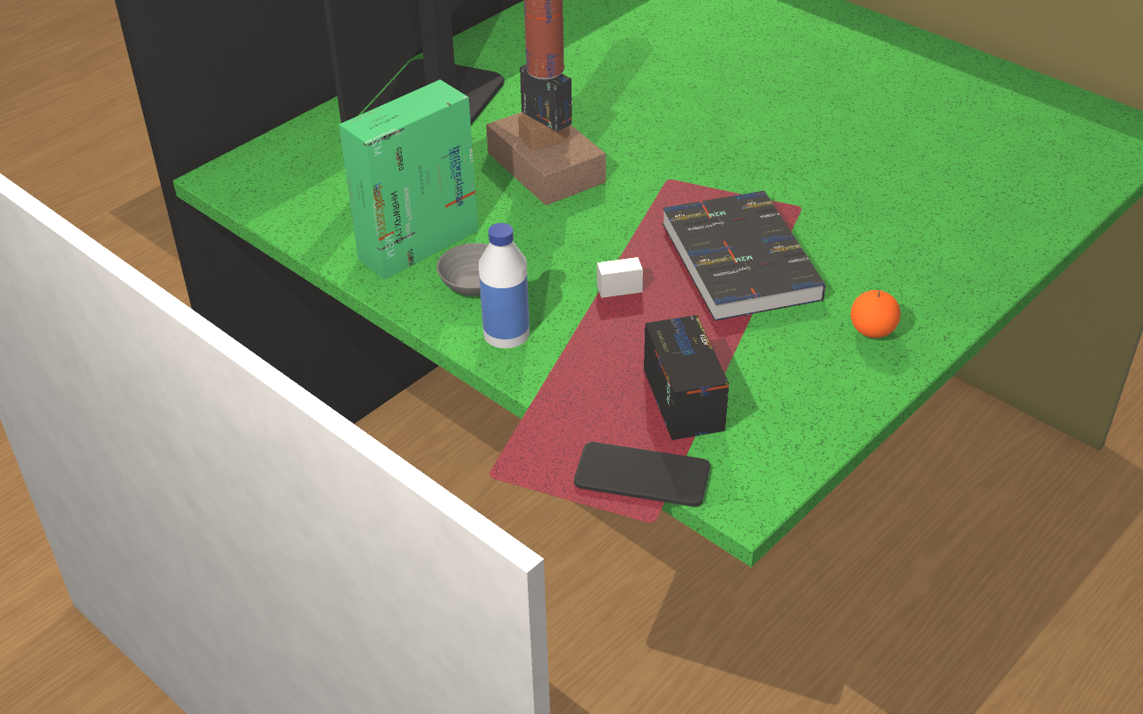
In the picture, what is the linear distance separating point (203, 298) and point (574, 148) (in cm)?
65.5

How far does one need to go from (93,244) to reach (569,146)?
2.526 feet

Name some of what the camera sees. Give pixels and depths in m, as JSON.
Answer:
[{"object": "book", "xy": [742, 255], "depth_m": 1.882}, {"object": "box", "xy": [546, 99], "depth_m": 1.985}]

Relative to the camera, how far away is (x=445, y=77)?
2.182m

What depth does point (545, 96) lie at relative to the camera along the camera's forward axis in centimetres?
198.5

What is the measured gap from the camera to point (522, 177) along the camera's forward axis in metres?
2.051

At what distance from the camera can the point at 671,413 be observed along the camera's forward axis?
1.638 meters

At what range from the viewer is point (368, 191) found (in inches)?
71.30

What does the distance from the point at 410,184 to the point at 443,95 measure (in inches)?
4.83

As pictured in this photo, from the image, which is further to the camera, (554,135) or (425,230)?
(554,135)

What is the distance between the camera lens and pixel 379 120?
70.60 inches

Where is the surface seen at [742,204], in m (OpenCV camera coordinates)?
(0.239, -0.213, 1.969)

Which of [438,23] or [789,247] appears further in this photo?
[438,23]

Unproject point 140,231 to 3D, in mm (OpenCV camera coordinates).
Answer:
(-962, -280, 3141)

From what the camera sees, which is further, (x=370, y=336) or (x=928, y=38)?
(x=370, y=336)

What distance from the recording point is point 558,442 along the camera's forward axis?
166.2 cm

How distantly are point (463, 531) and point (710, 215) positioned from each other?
0.882m

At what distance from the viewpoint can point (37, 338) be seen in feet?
5.722
